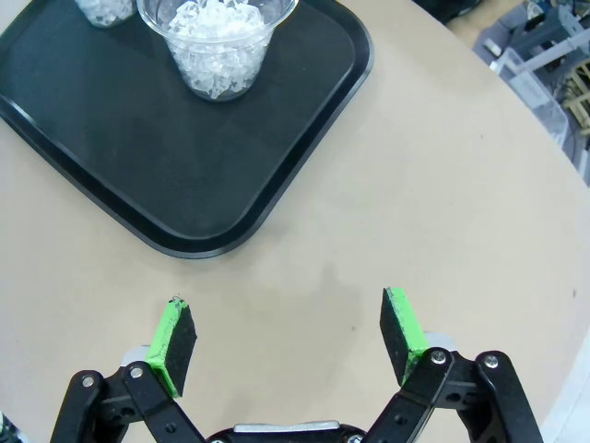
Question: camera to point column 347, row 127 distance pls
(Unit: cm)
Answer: 26.3 cm

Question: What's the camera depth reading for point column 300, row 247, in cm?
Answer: 25.0 cm

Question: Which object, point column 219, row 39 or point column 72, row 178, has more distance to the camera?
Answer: point column 72, row 178

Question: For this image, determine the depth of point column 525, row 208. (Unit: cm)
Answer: 29.3 cm

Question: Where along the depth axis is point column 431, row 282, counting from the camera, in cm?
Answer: 26.7 cm

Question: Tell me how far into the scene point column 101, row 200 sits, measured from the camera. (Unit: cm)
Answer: 21.6 cm

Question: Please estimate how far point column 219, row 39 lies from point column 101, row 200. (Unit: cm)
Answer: 14.2 cm

